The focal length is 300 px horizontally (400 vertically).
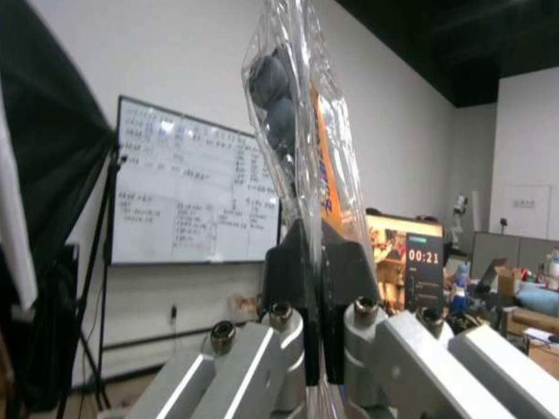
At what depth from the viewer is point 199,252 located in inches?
98.68

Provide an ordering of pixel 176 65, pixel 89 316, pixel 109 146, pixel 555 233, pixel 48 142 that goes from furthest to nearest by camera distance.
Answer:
pixel 555 233, pixel 176 65, pixel 89 316, pixel 109 146, pixel 48 142

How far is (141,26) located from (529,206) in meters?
5.674

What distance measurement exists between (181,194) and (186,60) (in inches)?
33.35

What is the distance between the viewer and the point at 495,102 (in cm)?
536.9

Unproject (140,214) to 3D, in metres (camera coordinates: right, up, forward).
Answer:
(-1.020, -0.028, 2.201)

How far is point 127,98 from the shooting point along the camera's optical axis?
2114mm

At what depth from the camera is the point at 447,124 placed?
5.704 meters

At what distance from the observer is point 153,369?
2.599 metres

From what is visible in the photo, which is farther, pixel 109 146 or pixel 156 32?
pixel 156 32

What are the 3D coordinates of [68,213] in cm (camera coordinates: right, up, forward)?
(-63.4, -0.8, 89.6)

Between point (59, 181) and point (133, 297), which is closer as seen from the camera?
point (59, 181)

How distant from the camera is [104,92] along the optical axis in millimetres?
2111

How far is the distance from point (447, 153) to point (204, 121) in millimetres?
5064

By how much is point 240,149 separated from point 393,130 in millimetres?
2727

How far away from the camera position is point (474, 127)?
5553 mm

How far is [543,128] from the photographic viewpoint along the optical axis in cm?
468.1

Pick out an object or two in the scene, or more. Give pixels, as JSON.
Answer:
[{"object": "takeout container", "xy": [300, 126]}]
